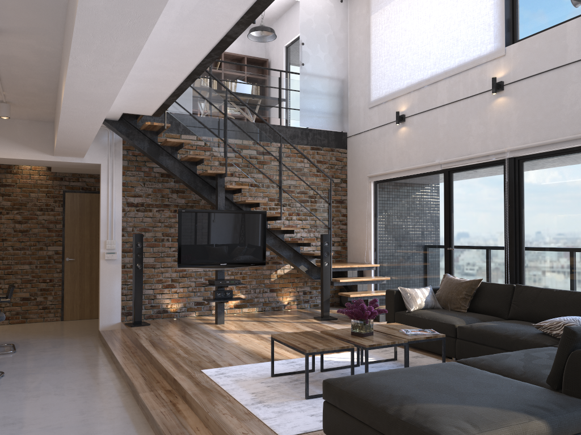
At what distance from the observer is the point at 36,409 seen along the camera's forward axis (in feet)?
13.1

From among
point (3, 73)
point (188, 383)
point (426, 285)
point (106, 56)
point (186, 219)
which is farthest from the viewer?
point (426, 285)

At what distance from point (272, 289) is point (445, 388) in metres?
5.43

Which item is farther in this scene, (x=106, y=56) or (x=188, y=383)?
(x=188, y=383)

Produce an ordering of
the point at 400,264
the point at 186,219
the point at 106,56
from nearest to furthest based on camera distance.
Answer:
the point at 106,56, the point at 186,219, the point at 400,264

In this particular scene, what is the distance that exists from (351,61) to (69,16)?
617 cm

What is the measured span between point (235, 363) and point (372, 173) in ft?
14.2

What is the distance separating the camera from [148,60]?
429cm

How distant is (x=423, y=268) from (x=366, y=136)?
2406 millimetres

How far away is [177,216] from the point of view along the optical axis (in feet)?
23.8

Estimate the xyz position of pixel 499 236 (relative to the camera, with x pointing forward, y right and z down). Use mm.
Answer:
(5817, 2418, 130)

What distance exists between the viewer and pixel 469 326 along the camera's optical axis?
4563 millimetres

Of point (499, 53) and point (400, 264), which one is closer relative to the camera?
point (499, 53)

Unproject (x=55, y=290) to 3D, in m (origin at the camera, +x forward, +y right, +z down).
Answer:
(8.14, -3.79, 1.06)

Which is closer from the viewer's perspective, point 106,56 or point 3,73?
point 106,56

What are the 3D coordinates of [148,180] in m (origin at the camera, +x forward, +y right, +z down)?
(7.09, -2.00, -0.63)

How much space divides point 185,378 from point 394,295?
245 cm

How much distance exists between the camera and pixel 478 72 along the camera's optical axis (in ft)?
19.7

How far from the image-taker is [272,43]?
1142 centimetres

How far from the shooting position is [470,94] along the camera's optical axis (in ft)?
20.1

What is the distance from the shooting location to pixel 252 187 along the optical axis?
307 inches

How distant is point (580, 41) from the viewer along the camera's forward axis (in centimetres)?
487

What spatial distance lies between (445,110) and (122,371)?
493 cm
